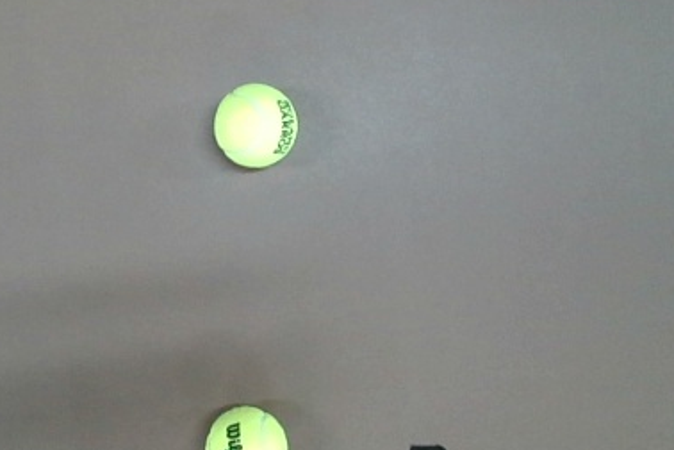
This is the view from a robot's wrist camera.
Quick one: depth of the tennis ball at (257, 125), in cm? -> 53.3 cm
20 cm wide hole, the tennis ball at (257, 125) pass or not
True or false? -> true
